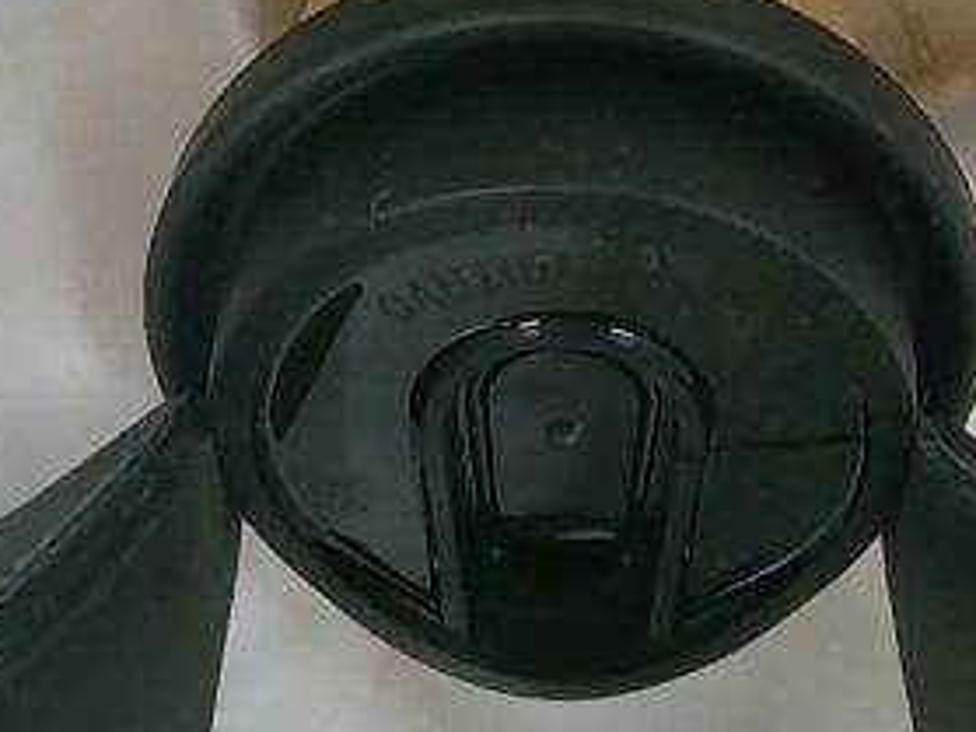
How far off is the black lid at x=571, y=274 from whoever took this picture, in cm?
12.5 centimetres

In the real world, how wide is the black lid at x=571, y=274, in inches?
3.1 inches

